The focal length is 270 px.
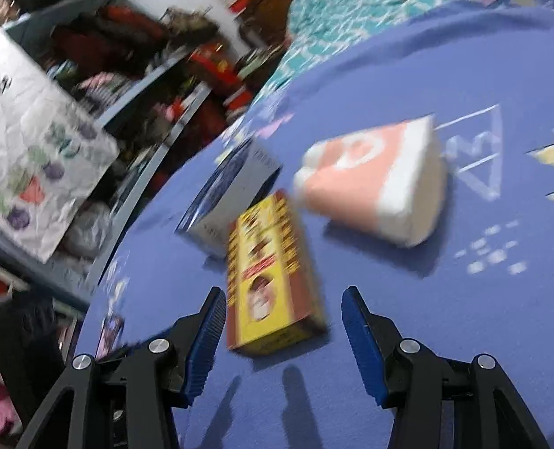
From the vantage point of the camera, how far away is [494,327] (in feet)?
0.274

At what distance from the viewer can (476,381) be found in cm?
5.1

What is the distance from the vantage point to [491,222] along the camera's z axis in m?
0.111

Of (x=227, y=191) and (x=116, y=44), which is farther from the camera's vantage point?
(x=116, y=44)

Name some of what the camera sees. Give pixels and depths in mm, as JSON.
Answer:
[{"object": "yellow box", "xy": [269, 273], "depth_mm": 164}, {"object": "cup", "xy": [375, 180], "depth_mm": 129}]

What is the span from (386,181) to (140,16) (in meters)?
2.159

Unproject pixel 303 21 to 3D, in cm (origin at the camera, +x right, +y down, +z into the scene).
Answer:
(15.6, -127.4, 135.9)

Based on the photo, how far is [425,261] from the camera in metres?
0.128

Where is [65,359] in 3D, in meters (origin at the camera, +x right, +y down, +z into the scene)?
(-0.731, 0.457, 0.639)

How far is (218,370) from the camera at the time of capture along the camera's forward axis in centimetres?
17.2

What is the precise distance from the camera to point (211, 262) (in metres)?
0.268

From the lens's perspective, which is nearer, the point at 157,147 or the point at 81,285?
the point at 81,285

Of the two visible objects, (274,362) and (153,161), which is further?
(153,161)

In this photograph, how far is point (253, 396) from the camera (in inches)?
5.57

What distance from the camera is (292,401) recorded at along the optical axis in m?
0.125

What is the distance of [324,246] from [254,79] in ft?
6.272

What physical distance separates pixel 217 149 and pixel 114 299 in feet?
1.214

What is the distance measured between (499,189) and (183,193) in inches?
19.32
